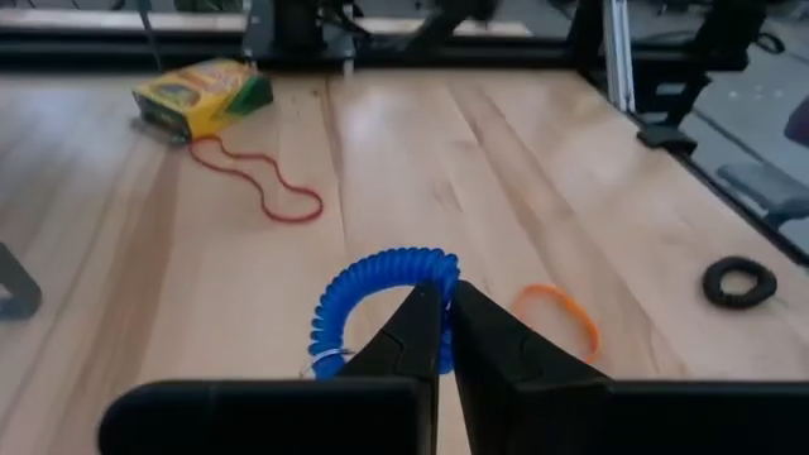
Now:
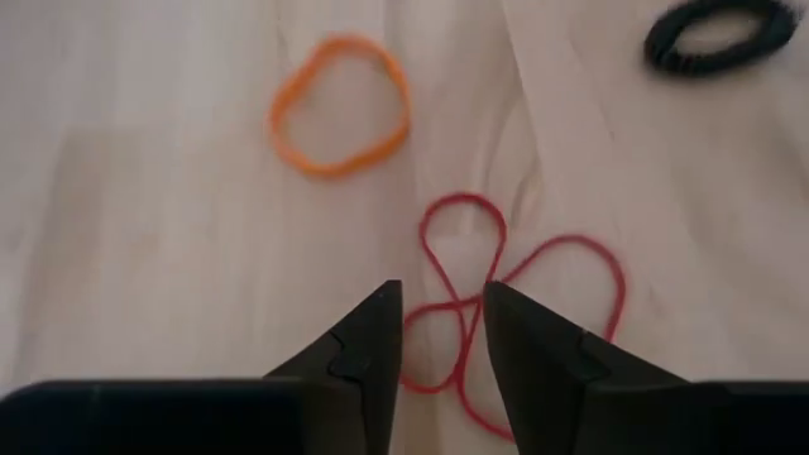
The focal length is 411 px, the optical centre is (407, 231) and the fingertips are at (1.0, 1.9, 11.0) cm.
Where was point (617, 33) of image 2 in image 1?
[681, 278]
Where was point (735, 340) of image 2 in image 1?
out of view
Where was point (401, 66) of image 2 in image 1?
[577, 304]
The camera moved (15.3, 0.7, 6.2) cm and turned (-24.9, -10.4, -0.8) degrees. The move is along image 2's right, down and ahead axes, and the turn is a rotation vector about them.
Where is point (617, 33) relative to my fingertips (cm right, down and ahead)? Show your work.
Same point in image 1: (681, 278)
Lens distortion: small
With the camera's turn undone = (681, 278) rotated by (24.9, 10.4, 0.8) degrees = (824, 92)
Shift in x = 824 - 617 = 207 px
Pixels from centre = 824 - 407 = 417 px
Depth = (focal length * move right - pixels from centre * move ahead) / shift = (411 * 15.3 - 417 * 6.2) / 207 = (6288.3 - 2585.4) / 207 = 3702.9 / 207 = 17.9 cm
Right of the camera ≈ 9.3 cm
Down from the camera ≈ -8.7 cm
Offset = (right, down, depth) - fingertips = (9.3, -8.7, 17.9) - (1.0, 1.9, 11.0) = (8.3, -10.6, 6.9) cm
Between the fingers? no
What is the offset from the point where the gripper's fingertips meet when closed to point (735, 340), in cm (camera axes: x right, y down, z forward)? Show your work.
Same point in image 1: out of view, so can't triangulate
Depth by eye ≈ 12.8 cm
Right of the camera = (x - centre x) * depth / focal length = (735 - 407) * 12.8 / 411 = 10.2 cm
Down from the camera = (y - centre y) * depth / focal length = (340 - 231) * 12.8 / 411 = 3.4 cm
Offset = (right, down, depth) - fingertips = (10.2, 3.4, 12.8) - (1.0, 1.9, 11.0) = (9.2, 1.5, 1.8) cm
Between the fingers? no
